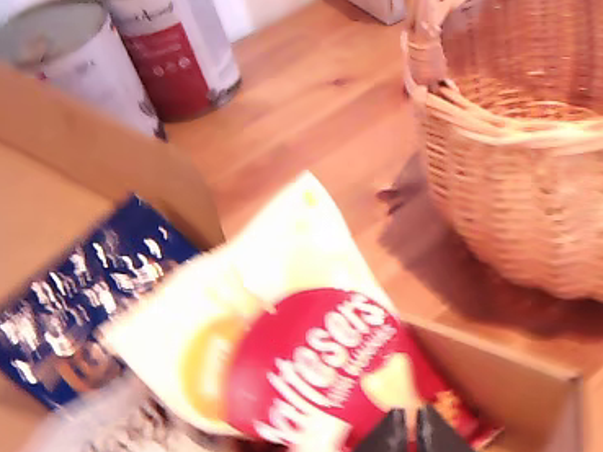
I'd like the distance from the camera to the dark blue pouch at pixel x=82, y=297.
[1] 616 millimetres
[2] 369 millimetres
2
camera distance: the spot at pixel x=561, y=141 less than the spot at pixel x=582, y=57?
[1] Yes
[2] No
1
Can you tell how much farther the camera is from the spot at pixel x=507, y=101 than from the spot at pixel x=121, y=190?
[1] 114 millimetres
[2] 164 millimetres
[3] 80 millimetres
3
